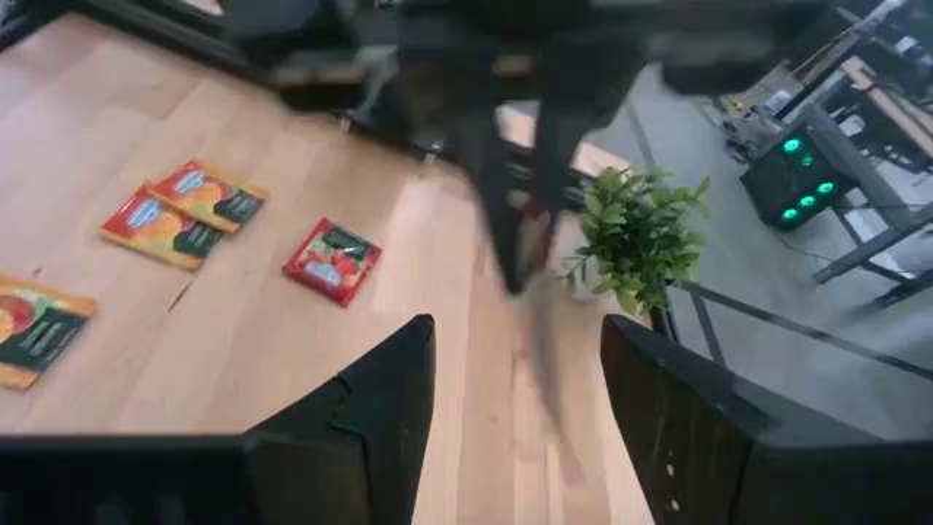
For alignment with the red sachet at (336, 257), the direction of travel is left.
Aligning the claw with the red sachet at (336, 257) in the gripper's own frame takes 131 millimeters left and 96 millimeters down.
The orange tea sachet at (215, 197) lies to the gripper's left.
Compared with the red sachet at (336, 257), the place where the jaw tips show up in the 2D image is lower.
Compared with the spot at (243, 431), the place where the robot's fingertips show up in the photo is higher.
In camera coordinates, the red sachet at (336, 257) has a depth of 436 millimeters.
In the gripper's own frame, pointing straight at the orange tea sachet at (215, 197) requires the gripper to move down.
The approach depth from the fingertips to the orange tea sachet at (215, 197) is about 309 millimeters.
